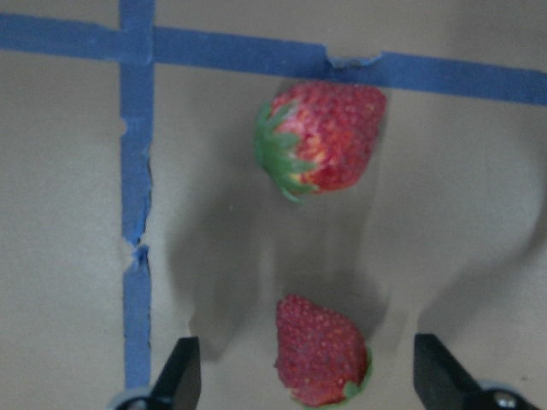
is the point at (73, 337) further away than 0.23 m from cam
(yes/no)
no

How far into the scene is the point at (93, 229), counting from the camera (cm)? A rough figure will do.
13 cm

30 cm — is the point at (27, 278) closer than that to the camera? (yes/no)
yes

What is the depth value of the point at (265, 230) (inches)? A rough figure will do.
5 in

